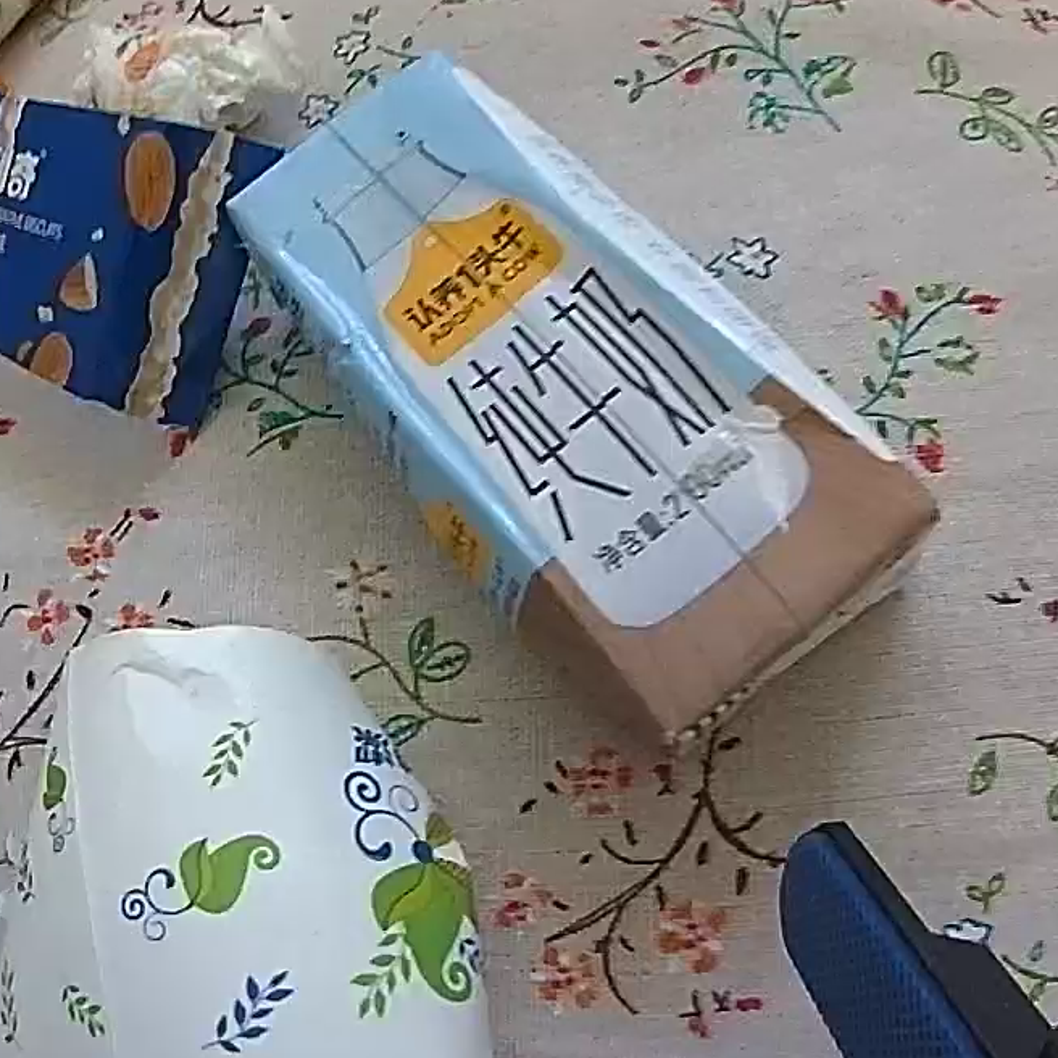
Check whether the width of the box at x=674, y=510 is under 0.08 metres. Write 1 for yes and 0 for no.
1
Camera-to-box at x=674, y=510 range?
0.124 metres
